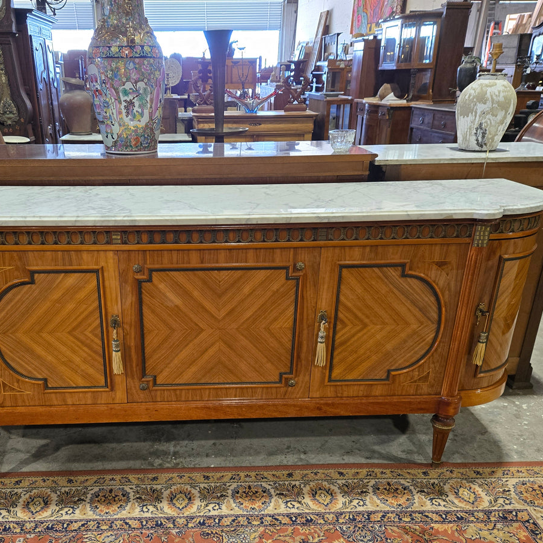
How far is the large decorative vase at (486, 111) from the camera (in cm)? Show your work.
Edge pixels: (485, 73), (485, 150)
Physical size ≈ 30.7 cm
Size in pixels = 150 - 73 = 77 px
Focal length ≈ 550 px
Depth = focal length × physical size / size in pixels = 550 × 30.7 / 77 = 219.3 cm
